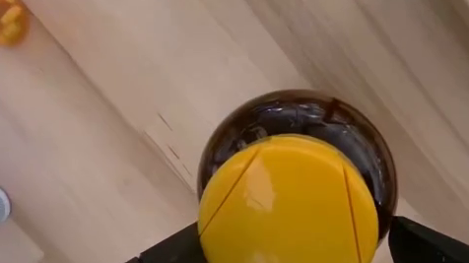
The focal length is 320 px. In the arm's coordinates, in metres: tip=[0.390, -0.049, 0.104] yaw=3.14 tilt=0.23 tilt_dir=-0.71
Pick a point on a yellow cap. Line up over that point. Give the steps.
Yellow cap: pixel (290, 221)
Going straight down, the gripper lands at: (309, 228)
Error right in the image ≈ -0.003 m
Error up in the image ≈ 0.013 m
Image right, in the arm's axes = (cos(yaw), sin(yaw)) = (cos(3.14), sin(3.14)) = (-1.000, 0.002)
Image up, in the arm's axes = (-sin(yaw), cos(yaw)) = (-0.002, -1.000)
Move = error right · image right + error up · image up = -0.003 · (-1.000, 0.002) + 0.013 · (-0.002, -1.000) = (0.003, -0.013) m
New position = tip + move = (0.390, -0.049) + (0.003, -0.013) = (0.393, -0.062) m
Length of the move = √(0.003² + (-0.013)²) = 0.013 m
Already lined up (within 0.02 m)? 0.013 < 0.02, so yes
